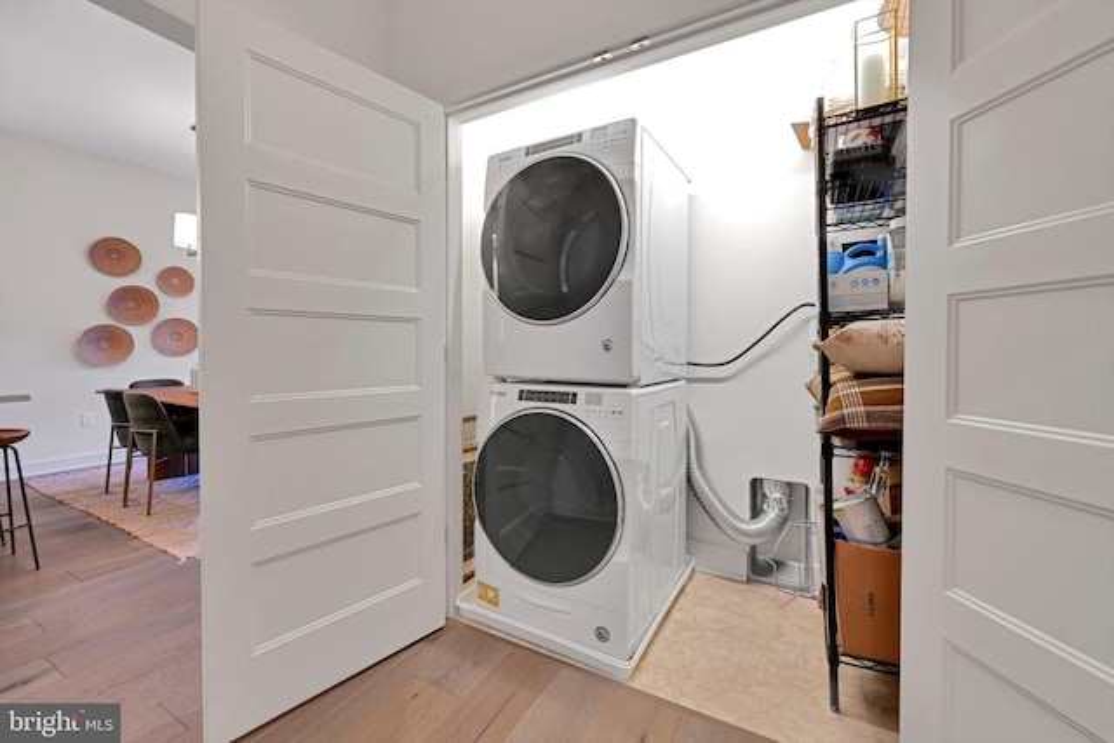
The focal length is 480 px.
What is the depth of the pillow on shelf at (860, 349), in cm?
121.7
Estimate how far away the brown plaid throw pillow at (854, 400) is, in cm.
118.9
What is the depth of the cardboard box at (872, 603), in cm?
128.9
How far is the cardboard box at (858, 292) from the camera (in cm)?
131.2
